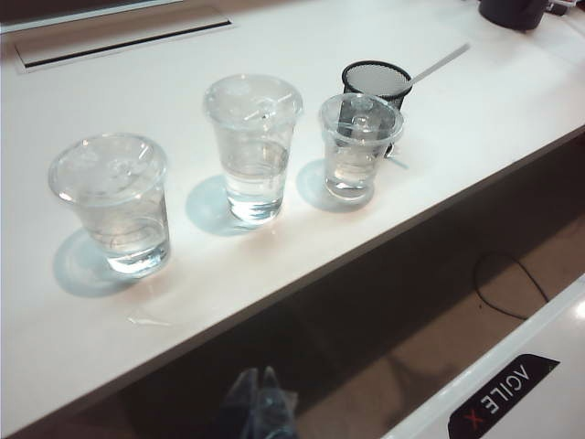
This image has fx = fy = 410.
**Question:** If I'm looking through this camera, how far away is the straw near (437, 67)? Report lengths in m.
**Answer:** Maybe 0.757 m.

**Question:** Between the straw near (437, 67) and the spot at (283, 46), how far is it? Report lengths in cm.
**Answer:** Best guess: 28.7 cm.

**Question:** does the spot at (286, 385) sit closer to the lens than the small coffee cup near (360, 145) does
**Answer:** no

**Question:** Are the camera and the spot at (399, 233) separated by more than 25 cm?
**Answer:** yes

